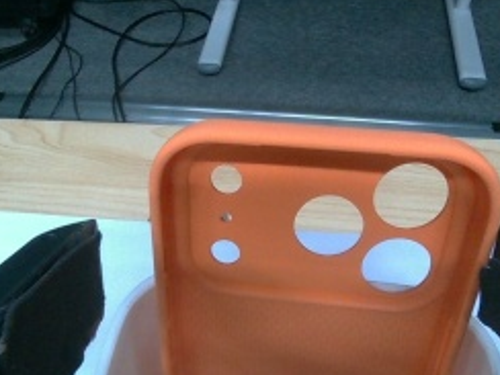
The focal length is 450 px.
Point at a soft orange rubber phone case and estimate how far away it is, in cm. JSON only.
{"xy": [310, 355], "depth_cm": 12.2}
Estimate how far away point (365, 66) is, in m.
1.305
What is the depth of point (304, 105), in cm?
122.5
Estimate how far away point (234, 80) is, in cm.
129.4
